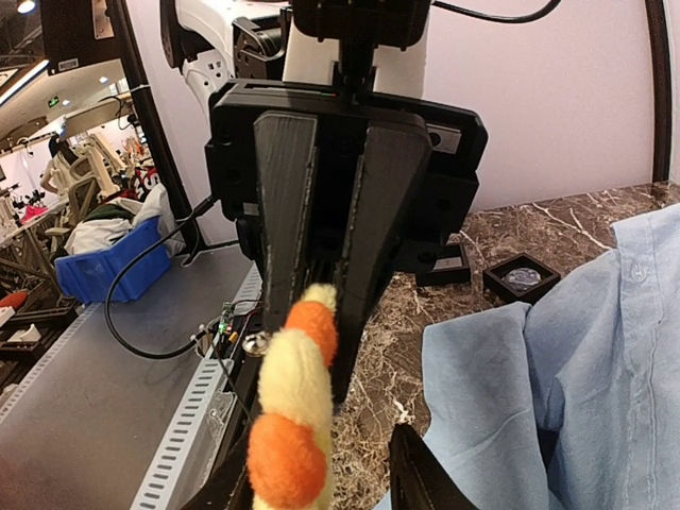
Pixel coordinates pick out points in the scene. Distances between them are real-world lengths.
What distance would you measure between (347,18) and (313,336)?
0.250ft

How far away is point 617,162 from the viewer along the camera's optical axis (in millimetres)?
558

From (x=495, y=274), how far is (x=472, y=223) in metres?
0.176

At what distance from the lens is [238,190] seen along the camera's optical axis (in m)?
0.134

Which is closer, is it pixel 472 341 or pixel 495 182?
pixel 472 341

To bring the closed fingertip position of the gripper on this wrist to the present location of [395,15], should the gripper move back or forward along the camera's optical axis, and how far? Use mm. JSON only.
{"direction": "back", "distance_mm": 18}

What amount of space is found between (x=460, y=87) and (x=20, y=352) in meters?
0.922

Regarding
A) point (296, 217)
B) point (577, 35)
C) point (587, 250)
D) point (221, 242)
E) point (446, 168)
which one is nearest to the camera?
point (296, 217)

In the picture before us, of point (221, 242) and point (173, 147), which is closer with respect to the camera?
point (173, 147)

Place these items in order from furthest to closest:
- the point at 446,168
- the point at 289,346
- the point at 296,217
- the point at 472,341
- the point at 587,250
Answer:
the point at 587,250, the point at 472,341, the point at 446,168, the point at 296,217, the point at 289,346

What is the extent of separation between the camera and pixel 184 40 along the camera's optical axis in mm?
353

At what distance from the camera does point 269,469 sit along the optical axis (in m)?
0.048

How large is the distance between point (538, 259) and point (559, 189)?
0.268 meters

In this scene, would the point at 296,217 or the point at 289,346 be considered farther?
the point at 296,217

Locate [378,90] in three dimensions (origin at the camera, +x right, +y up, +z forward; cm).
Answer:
(1.8, 6.1, 12.5)

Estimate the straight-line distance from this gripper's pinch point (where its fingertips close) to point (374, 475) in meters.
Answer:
0.188

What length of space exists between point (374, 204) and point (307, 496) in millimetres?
68

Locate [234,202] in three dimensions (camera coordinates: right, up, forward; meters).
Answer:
(-0.038, 0.021, 0.139)

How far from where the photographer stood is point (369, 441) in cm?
27.0

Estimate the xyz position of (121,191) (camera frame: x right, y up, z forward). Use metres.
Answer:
(-0.489, 0.150, 0.748)

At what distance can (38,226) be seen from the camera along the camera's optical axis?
2595mm

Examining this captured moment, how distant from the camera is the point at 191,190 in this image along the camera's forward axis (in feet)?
2.261

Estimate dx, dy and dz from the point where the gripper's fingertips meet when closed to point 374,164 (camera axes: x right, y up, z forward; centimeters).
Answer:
(1.2, 7.7, 0.2)

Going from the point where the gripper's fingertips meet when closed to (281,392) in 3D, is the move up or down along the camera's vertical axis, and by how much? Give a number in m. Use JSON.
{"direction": "up", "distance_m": 0.030}

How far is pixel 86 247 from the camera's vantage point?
58.7cm

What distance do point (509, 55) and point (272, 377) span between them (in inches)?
25.67

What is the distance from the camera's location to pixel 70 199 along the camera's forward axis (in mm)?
2186
